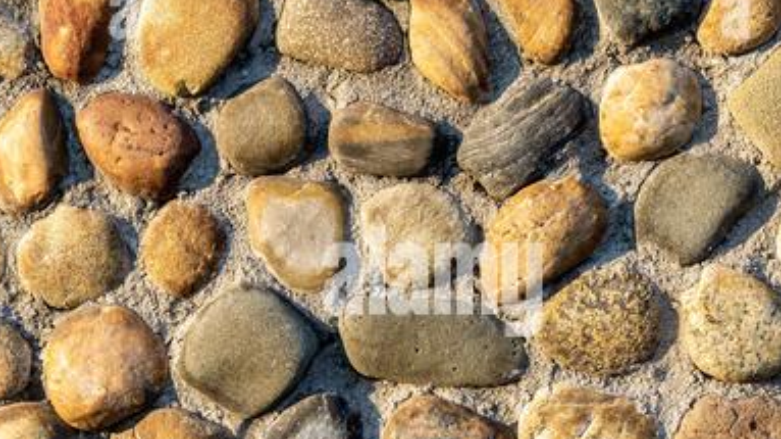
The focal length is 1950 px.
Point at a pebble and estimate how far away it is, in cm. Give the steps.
Pixel: (431, 346)
Endpoints: (341, 335), (527, 358)
Apparent span = sqrt((527 - 341)^2 + (358 - 335)^2) = 187 px
Actual span: about 11.5 cm
Depth = focal length * actual span / apparent span = 1950 * 11.5 / 187 = 119.9 cm
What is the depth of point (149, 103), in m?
1.21
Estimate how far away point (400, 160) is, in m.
1.19
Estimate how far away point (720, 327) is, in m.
1.18
